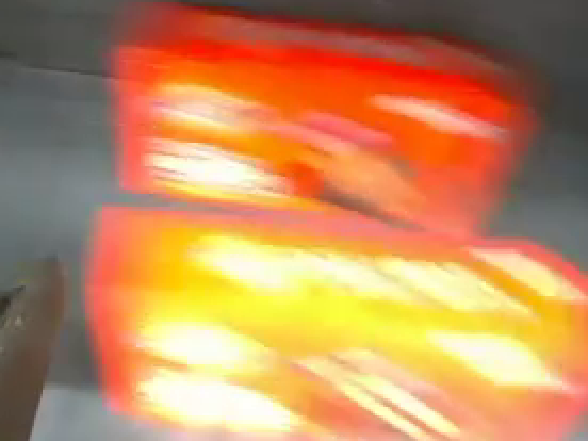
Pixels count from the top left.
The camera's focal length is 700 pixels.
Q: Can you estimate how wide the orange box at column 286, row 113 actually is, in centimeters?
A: 10.6
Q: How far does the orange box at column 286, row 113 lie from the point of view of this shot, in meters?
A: 0.384
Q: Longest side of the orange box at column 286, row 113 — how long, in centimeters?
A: 25.9
